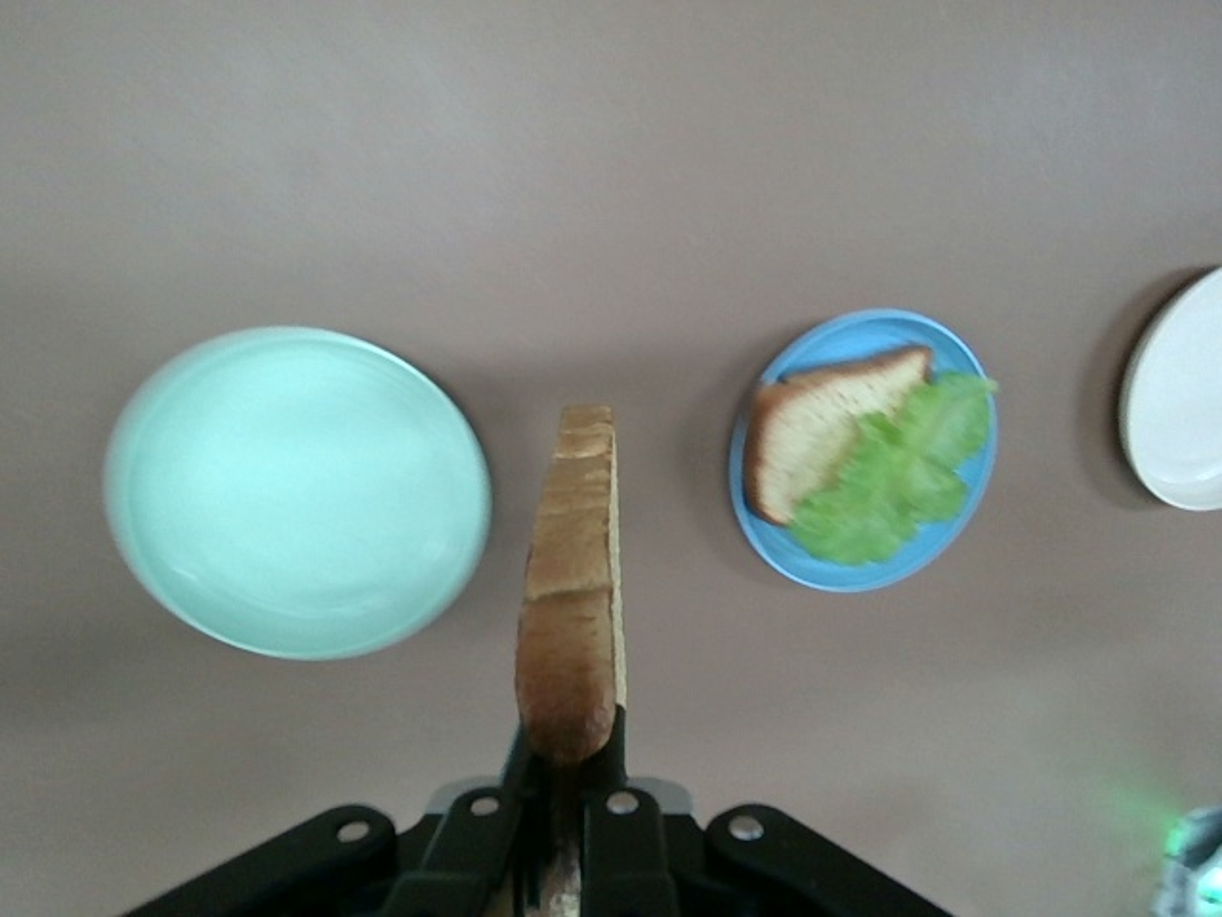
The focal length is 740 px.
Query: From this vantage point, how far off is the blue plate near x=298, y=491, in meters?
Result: 0.442 meters
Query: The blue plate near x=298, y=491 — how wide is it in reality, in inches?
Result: 8.3 inches
